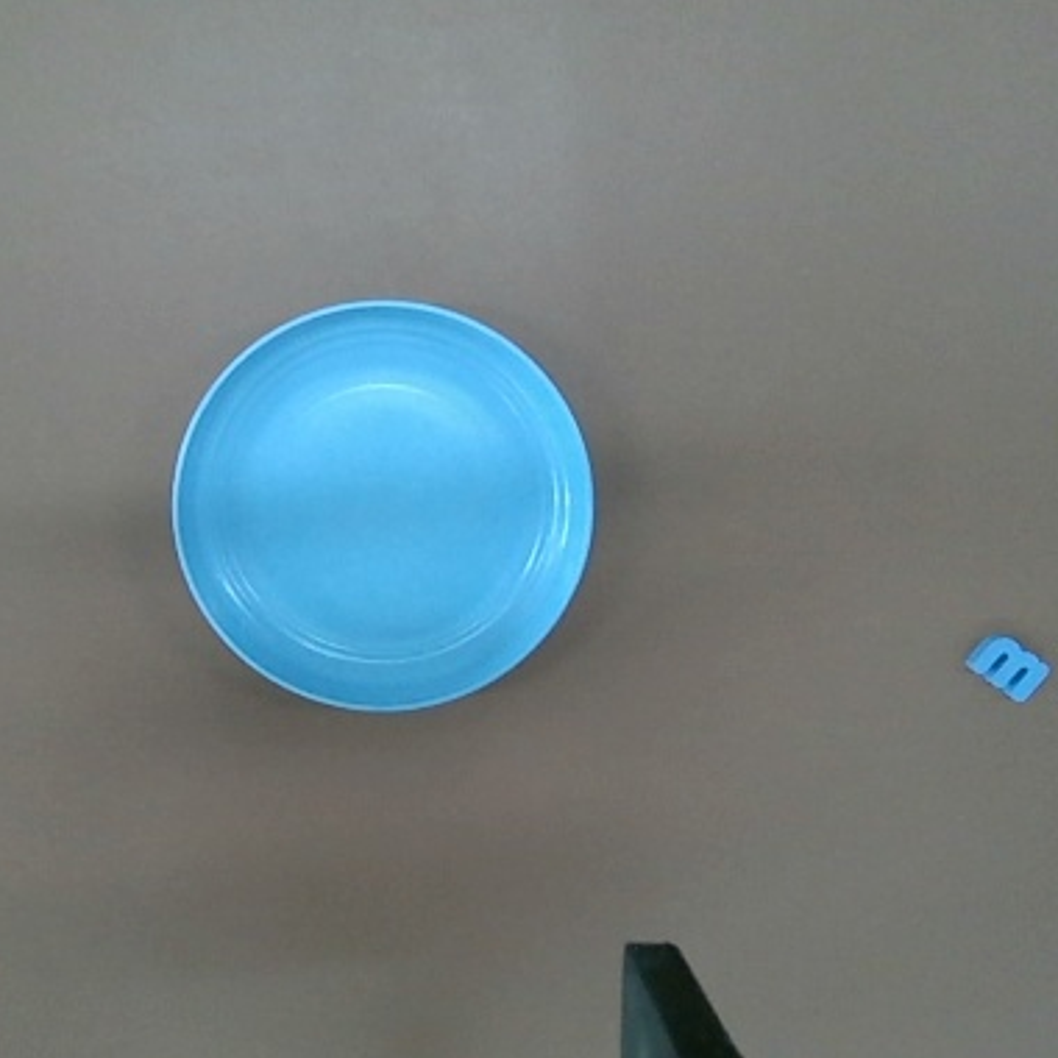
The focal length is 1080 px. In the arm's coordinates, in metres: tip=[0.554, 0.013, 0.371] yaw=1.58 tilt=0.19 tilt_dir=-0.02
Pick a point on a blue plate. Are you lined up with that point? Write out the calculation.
Blue plate: pixel (382, 505)
Spot straight below the gripper: (357, 475)
Error right in the picture ≈ 0.012 m
Error up in the picture ≈ -0.015 m
Picture right, in the arm's axes = (cos(yaw), sin(yaw)) = (cos(1.58), sin(1.58)) = (-0.009, 1.000)
Picture up, in the arm's axes = (-sin(yaw), cos(yaw)) = (-1.000, -0.009)
Move = error right · picture right + error up · picture up = 0.012 · (-0.009, 1.000) + (-0.015) · (-1.000, -0.009) = (0.015, 0.012) m
New position = tip + move = (0.554, 0.013) + (0.015, 0.012) = (0.569, 0.025) m
Distance to move = √(0.015² + 0.012²) = 0.019 m
Lined up (within 0.02 m)? 0.019 < 0.02, so yes
